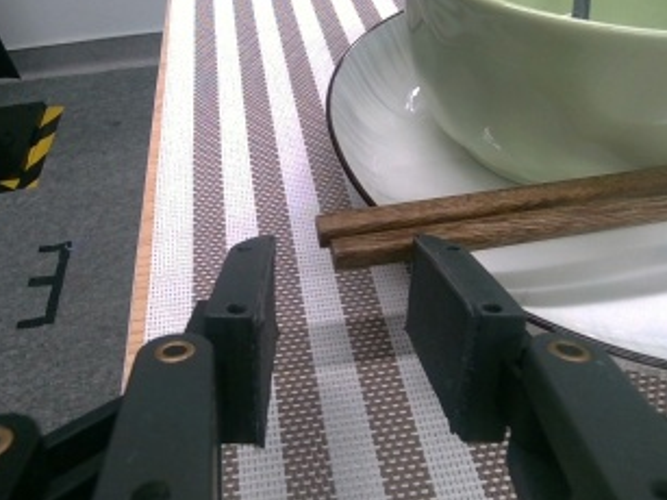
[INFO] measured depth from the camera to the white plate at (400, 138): 18 centimetres.
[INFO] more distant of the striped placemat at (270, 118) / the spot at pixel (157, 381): The striped placemat at (270, 118).
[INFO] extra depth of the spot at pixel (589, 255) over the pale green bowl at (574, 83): 4 centimetres.
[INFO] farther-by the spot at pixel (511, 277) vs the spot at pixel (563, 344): 7 centimetres.
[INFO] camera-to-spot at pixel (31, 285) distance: 87 centimetres.
